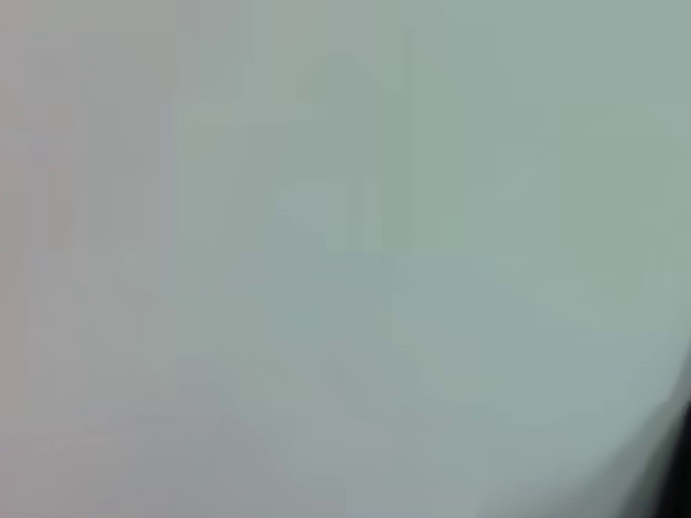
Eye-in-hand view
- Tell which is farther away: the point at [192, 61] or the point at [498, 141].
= point at [498, 141]
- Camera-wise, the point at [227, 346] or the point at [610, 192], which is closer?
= point at [227, 346]
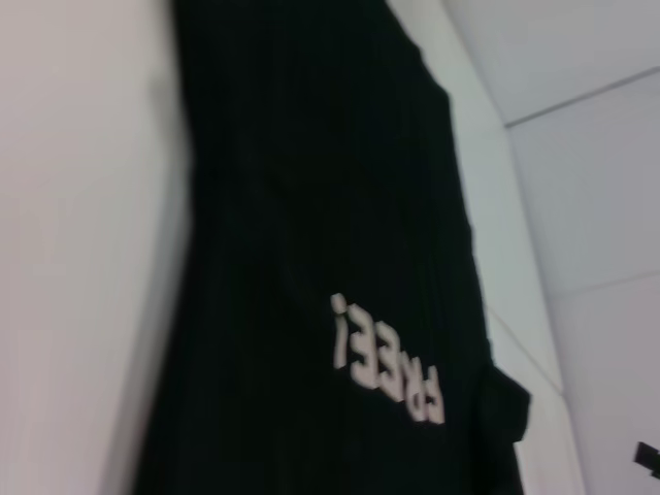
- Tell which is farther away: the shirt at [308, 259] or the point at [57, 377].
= shirt at [308, 259]
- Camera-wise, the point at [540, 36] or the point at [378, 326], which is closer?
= point at [378, 326]
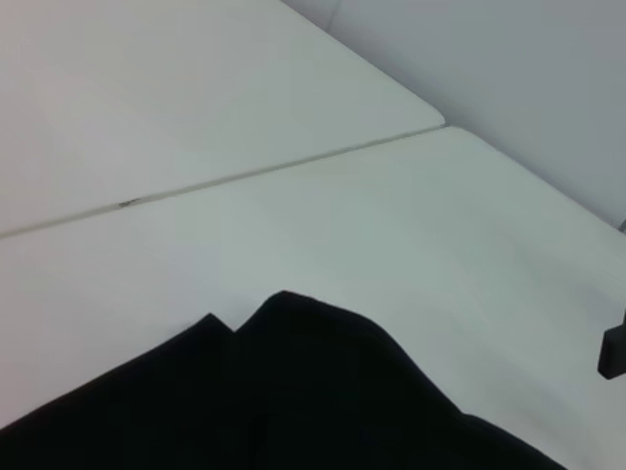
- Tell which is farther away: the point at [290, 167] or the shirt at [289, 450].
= point at [290, 167]
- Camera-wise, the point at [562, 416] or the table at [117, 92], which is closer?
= point at [562, 416]
